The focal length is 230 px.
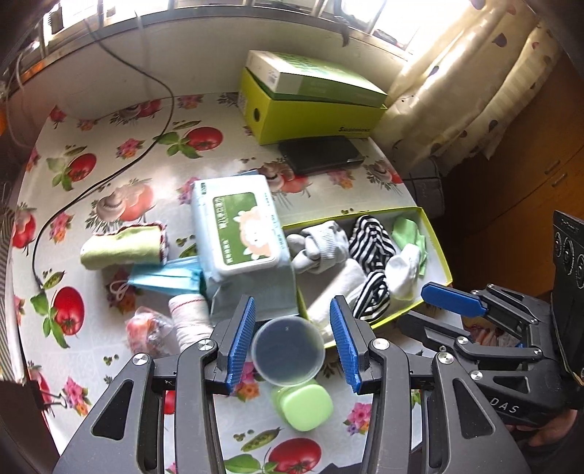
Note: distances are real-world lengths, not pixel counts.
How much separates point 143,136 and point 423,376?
478 millimetres

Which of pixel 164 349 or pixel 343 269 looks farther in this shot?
pixel 343 269

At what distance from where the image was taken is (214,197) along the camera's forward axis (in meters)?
0.231

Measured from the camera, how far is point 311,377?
0.185 m

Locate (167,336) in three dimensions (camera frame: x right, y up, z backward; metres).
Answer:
(-0.128, -0.096, -0.195)

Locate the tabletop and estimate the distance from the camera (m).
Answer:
[120, 145], 0.292 m

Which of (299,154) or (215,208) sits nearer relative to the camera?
(215,208)

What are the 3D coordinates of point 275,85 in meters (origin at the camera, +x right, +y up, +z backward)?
(-0.022, 0.228, -0.261)

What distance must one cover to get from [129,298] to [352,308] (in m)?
0.280

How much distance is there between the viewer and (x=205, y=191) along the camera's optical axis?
0.771 ft

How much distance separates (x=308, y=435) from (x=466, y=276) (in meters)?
1.052

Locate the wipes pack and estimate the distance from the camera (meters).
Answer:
[239,226], 0.221 meters

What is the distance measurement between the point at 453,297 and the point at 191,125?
1.518 feet

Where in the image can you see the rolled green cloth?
[122,248]

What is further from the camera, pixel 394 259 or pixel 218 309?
pixel 394 259

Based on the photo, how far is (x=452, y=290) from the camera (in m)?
0.144

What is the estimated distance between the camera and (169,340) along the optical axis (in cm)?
19.6

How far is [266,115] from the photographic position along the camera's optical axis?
31.0 cm

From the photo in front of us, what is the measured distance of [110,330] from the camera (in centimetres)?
19.3

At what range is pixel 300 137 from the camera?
389mm
